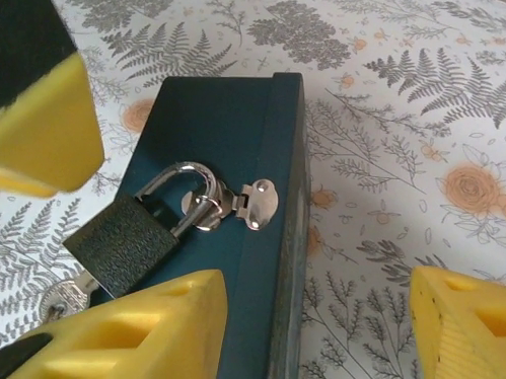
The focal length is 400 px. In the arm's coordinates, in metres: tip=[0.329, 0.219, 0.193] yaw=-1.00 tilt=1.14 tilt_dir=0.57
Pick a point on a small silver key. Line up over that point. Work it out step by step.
Small silver key: pixel (65, 298)
Where the gripper would land: below the image
Error right in the image ≈ -0.090 m
Error up in the image ≈ 0.014 m
Image right, in the arm's axes = (cos(yaw), sin(yaw)) = (cos(-1.00), sin(-1.00)) = (0.540, -0.841)
Image up, in the arm's axes = (-sin(yaw), cos(yaw)) = (0.841, 0.540)
Move = error right × image right + error up × image up = -0.090 × (0.540, -0.841) + 0.014 × (0.841, 0.540) = (-0.037, 0.083) m
Goal = tip + move = (0.329, 0.219) + (-0.037, 0.083) = (0.292, 0.302) m
Distance to move = √((-0.037)² + 0.083²) = 0.091 m
Lined up before moving (within 0.02 m)? 0.091 ≥ 0.02, so no
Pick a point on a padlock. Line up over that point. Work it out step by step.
Padlock: pixel (122, 244)
Where the gripper would land: below the image
Error right in the image ≈ -0.071 m
Error up in the image ≈ 0.030 m
Image right, in the arm's axes = (cos(yaw), sin(yaw)) = (cos(-1.00), sin(-1.00)) = (0.540, -0.841)
Image up, in the arm's axes = (-sin(yaw), cos(yaw)) = (0.841, 0.540)
Move = error right × image right + error up × image up = -0.071 × (0.540, -0.841) + 0.030 × (0.841, 0.540) = (-0.013, 0.076) m
Goal = tip + move = (0.329, 0.219) + (-0.013, 0.076) = (0.316, 0.295) m
Distance to move = √((-0.013)² + 0.076²) = 0.077 m
Lined up before moving (within 0.02 m)? 0.077 ≥ 0.02, so no
